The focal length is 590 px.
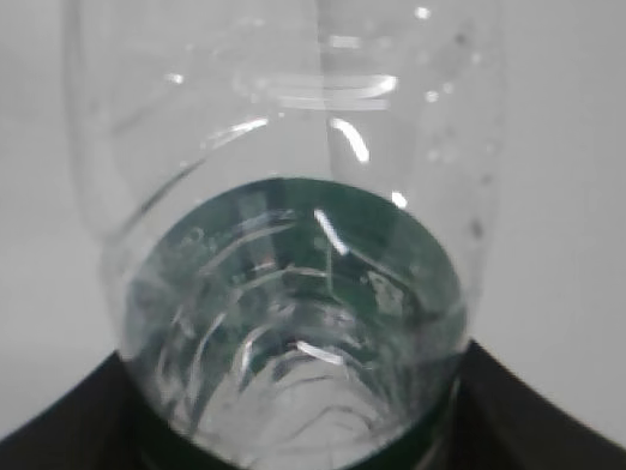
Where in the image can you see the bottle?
(283, 204)

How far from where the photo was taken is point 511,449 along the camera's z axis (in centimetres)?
7.3

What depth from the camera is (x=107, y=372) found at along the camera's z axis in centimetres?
9.1

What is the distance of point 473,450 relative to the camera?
0.279 feet

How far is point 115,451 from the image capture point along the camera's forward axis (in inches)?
3.06
